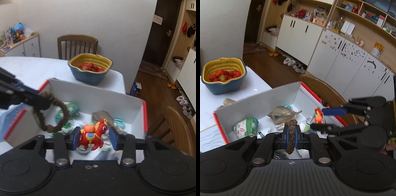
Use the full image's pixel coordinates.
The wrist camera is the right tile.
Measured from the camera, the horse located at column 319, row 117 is 0.21 m away.
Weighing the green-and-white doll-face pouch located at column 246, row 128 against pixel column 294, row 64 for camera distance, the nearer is the green-and-white doll-face pouch located at column 246, row 128.
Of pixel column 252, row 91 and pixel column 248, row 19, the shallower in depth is pixel column 252, row 91.
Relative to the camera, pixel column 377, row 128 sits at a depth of 0.13 m.
